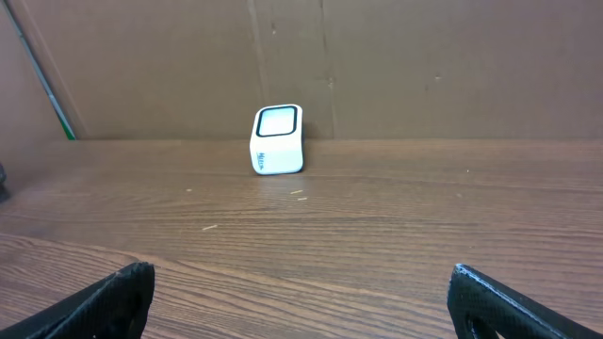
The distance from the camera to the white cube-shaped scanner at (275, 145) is 51.6cm.
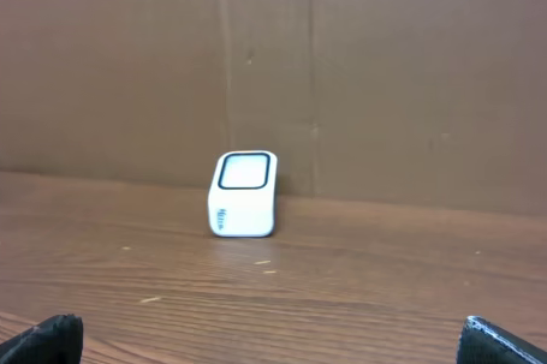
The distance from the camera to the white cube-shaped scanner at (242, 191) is 53.6cm.
